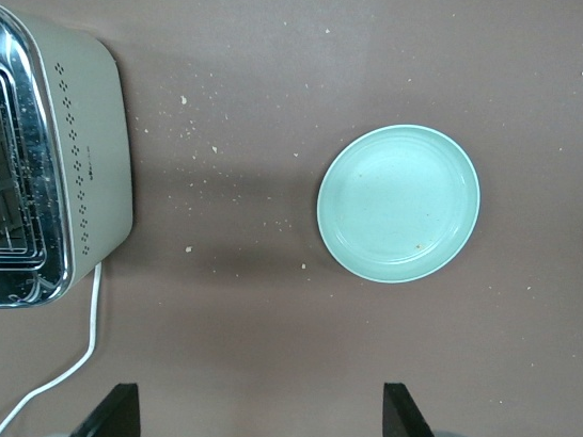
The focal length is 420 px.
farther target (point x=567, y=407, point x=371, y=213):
point x=567, y=407
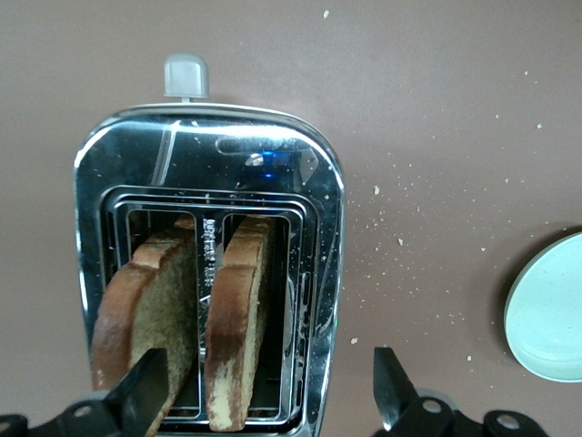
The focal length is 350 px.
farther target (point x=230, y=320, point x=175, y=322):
point x=175, y=322
